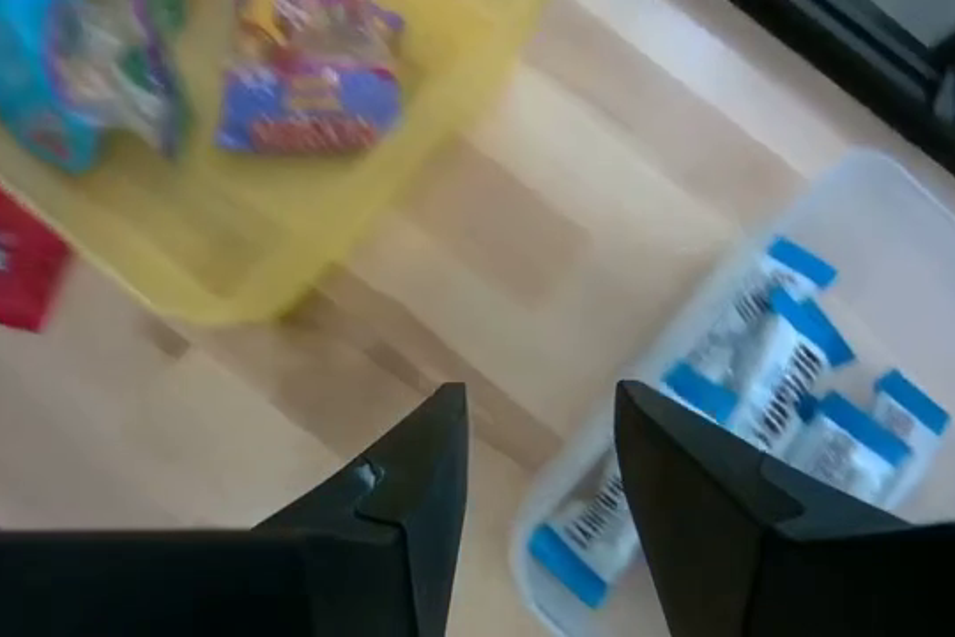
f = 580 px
* **the red packet at x=2, y=255 lateral offset:** Left 0.191 m.
* **the red packet at x=2, y=255 range from camera:** 0.206 m.
